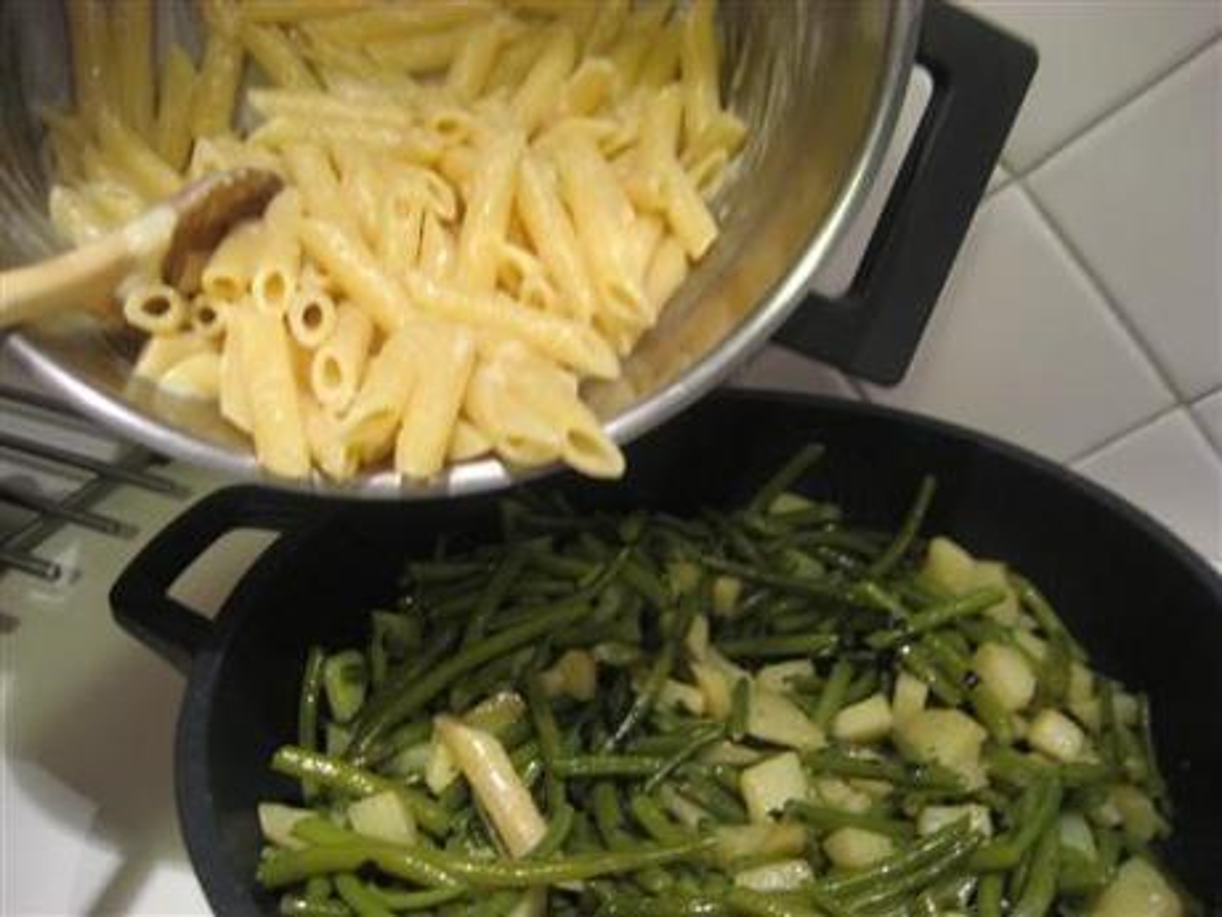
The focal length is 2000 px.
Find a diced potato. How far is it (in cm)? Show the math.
Location: (944, 740)
Opposite edges: (896, 724), (978, 756)
Size in pixels = √((978 − 896)² + (756 − 724)²) = 88 px
Physical size ≈ 2.7 cm
Depth = focal length × physical size / size in pixels = 2000 × 2.7 / 88 = 61.4 cm
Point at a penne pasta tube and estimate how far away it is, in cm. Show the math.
Location: (519, 325)
Opposite edges: (407, 283), (617, 362)
Size in pixels = √((617 − 407)² + (362 − 283)²) = 224 px
Physical size ≈ 6.1 cm
Depth = focal length × physical size / size in pixels = 2000 × 6.1 / 224 = 54.5 cm
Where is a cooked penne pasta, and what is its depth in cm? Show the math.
Location: (272, 394)
Opposite edges: (253, 309), (290, 477)
Size in pixels = √((290 − 253)² + (477 − 309)²) = 172 px
Physical size ≈ 4.4 cm
Depth = focal length × physical size / size in pixels = 2000 × 4.4 / 172 = 51.2 cm
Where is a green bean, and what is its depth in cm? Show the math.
Location: (452, 673)
Opposite edges: (349, 750), (583, 602)
Size in pixels = √((583 − 349)² + (750 − 602)²) = 277 px
Physical size ≈ 8.4 cm
Depth = focal length × physical size / size in pixels = 2000 × 8.4 / 277 = 60.6 cm
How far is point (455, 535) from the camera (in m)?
0.665
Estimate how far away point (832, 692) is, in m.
0.623
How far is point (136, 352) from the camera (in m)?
0.538
